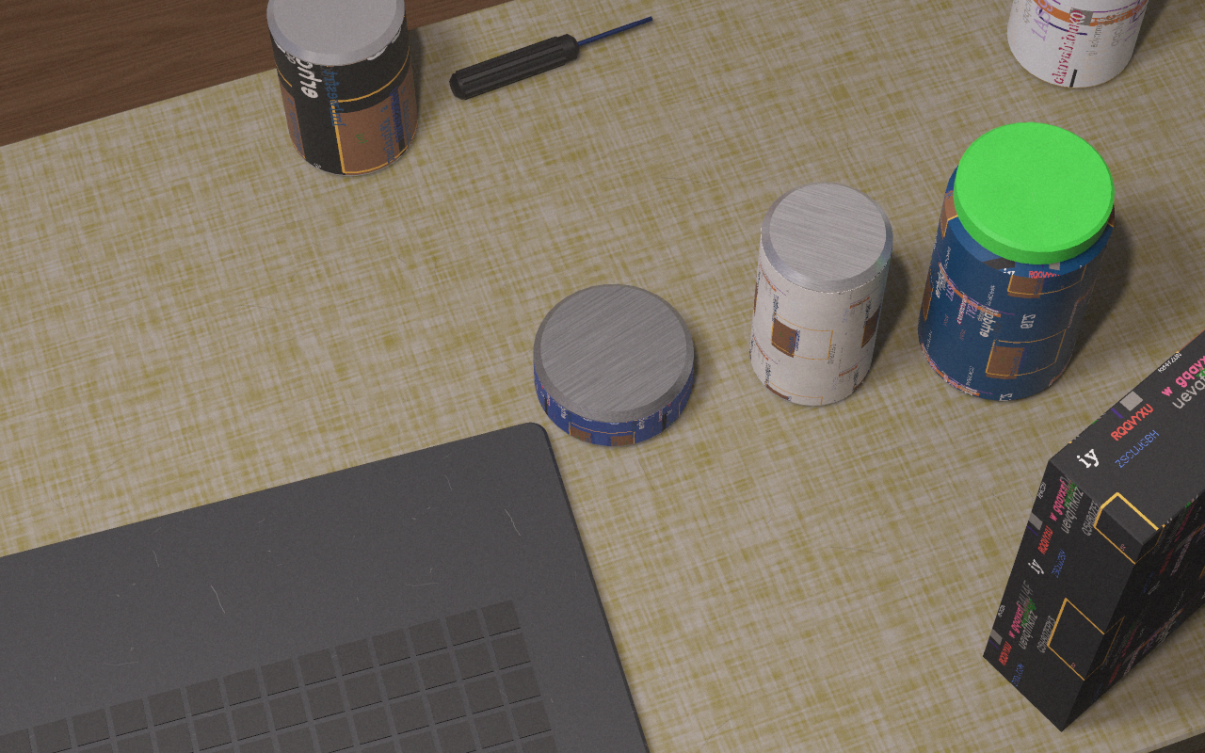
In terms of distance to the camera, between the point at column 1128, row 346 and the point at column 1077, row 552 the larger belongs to the point at column 1128, row 346.
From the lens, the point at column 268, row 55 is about 239 cm away.
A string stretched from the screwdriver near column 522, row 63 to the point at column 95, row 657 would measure 42 cm.
